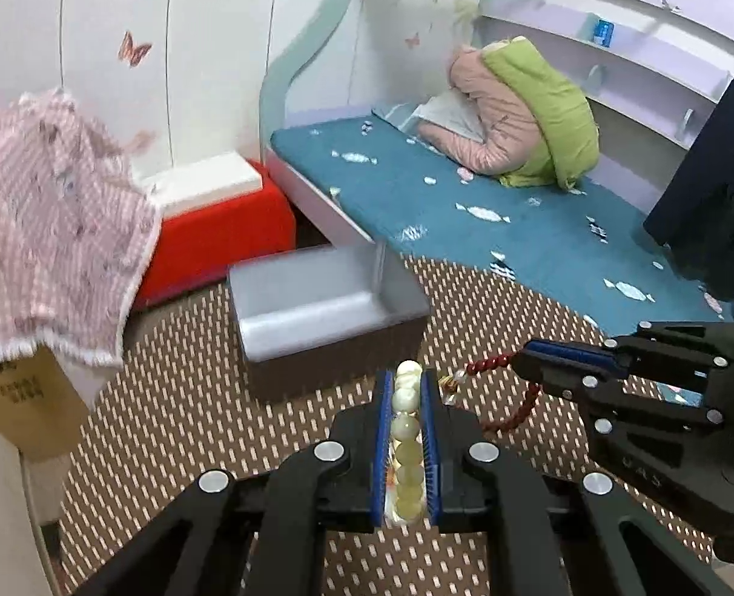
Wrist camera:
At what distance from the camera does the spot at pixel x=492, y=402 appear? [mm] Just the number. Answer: 295
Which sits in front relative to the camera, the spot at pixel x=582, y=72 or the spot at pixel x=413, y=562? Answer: spot at pixel x=413, y=562
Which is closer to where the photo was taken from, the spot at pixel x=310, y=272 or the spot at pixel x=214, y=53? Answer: spot at pixel x=310, y=272
